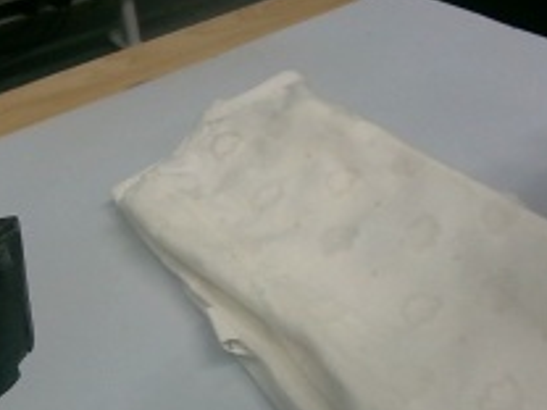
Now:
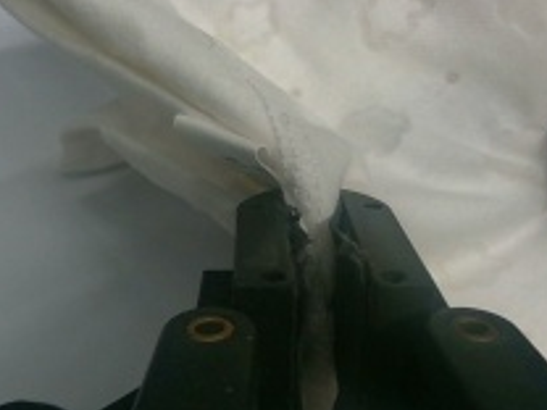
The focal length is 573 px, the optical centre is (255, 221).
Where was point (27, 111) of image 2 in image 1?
[101, 234]
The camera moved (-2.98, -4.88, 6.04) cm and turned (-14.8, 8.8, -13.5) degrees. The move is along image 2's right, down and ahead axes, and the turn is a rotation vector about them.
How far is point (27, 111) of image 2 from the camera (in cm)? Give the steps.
Match in image 1: (101, 234)
Lens distortion: small
Without the rotation = (101, 234) rotated by (14.8, -8.8, 13.5) degrees = (14, 29)
Shift in y = 29 - 111 = -82 px
Pixels from centre = 29 - 221 = -192 px
Depth = (focal length * move down - pixels from centre * move ahead) / shift = (573 * (-4.88) - (-192) * 6.04) / (-82) = (-2796.24 - (-1159.68)) / (-82) = -1636.56 / (-82) = 20.0 cm
